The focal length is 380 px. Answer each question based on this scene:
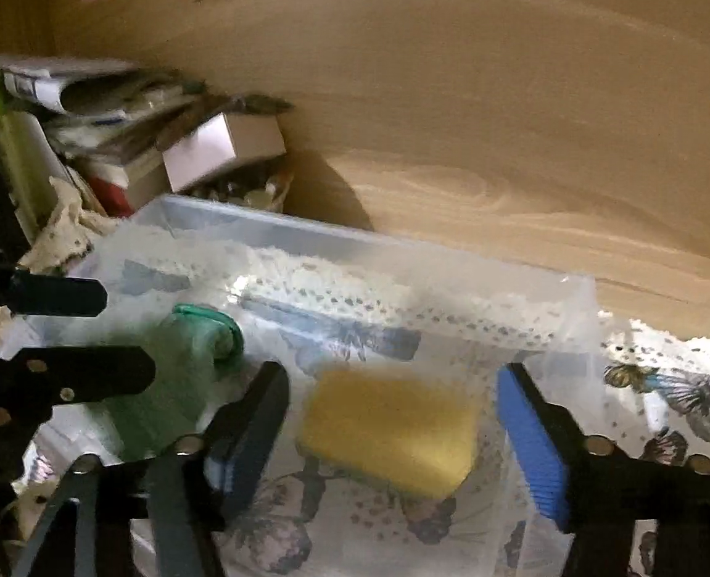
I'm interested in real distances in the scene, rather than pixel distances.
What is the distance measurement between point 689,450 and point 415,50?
0.307 metres

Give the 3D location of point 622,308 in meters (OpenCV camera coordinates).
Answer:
(0.237, 0.020, 0.279)

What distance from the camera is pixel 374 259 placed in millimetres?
192

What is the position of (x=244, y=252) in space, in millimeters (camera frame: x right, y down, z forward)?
(-77, -25, 257)

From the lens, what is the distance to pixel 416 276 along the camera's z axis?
0.630 ft

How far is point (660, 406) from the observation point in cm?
16.1

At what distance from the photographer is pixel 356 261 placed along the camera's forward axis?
199 mm

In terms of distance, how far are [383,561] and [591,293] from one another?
149 mm

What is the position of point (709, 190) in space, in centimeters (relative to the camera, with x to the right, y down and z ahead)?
(26.1, -7.1, 18.2)

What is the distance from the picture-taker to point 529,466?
0.086 meters

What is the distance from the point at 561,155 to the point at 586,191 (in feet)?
0.113

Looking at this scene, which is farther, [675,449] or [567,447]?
[675,449]

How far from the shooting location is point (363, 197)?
31.0cm

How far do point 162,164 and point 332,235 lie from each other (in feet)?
0.595

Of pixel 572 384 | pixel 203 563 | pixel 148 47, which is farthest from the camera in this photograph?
pixel 148 47

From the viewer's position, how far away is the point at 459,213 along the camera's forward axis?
0.288 meters

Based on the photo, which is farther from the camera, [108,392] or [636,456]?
[636,456]

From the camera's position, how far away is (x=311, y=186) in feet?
1.052

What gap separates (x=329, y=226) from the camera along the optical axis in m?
0.186

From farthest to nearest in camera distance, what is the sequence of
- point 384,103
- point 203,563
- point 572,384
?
point 384,103, point 572,384, point 203,563

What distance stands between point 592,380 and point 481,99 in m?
0.196

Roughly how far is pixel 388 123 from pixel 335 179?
0.230 feet
